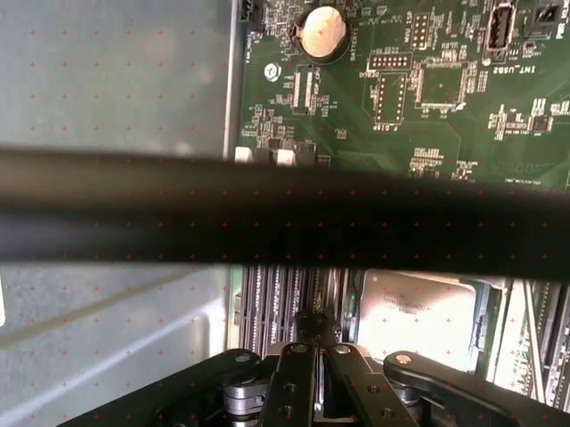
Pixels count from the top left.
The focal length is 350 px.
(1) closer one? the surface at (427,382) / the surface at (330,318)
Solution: the surface at (427,382)
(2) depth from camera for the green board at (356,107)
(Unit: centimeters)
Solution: 14.7 centimetres
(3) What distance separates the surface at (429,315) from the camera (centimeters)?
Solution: 13.8 centimetres
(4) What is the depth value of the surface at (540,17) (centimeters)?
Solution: 11.7 centimetres
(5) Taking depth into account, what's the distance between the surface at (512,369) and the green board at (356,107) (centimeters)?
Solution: 12.1 centimetres
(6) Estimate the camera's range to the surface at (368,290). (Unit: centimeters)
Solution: 14.7 centimetres
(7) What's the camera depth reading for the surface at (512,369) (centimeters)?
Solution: 13.4 centimetres
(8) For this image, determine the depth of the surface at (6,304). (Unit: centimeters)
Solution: 8.9 centimetres
